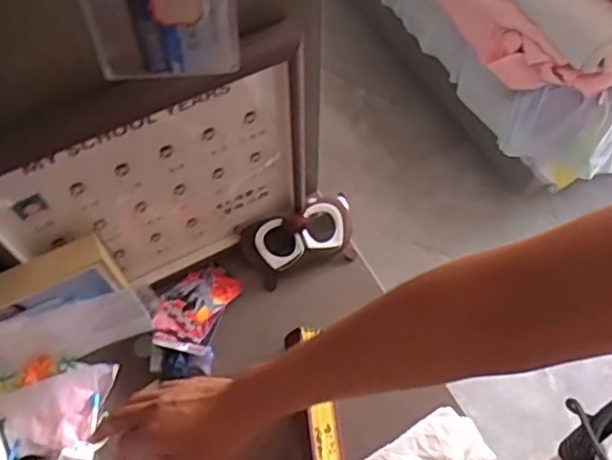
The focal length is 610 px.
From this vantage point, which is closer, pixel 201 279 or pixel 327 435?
pixel 327 435

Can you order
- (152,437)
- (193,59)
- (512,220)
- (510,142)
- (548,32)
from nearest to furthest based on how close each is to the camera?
1. (193,59)
2. (152,437)
3. (548,32)
4. (510,142)
5. (512,220)

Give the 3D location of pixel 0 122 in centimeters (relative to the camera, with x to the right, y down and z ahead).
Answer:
(-21.8, -7.7, 43.4)

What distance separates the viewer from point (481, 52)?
1.149 m

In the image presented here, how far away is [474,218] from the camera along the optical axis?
1407 mm

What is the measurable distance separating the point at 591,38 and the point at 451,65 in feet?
0.919

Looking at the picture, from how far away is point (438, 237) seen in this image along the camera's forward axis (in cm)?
139.6

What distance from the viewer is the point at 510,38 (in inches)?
43.31

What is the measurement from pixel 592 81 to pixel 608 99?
0.045 meters

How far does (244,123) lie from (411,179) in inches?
37.01

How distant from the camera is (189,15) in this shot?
0.340 m

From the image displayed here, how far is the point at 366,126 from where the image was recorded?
159.6 centimetres

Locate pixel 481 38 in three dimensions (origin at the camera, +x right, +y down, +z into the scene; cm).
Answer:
(33.0, -36.1, 114.3)

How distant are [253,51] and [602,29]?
0.789m

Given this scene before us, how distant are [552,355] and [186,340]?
39.3 cm

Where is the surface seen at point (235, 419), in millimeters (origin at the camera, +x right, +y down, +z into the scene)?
(-55, 147, 471)

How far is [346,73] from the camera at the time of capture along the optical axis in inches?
62.19

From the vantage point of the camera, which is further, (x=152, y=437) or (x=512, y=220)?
(x=512, y=220)

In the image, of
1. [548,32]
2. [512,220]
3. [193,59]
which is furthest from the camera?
[512,220]

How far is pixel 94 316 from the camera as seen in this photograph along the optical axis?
0.598 metres

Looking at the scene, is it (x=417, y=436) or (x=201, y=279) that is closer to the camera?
(x=417, y=436)

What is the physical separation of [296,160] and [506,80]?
2.238ft

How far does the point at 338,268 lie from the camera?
0.689 meters
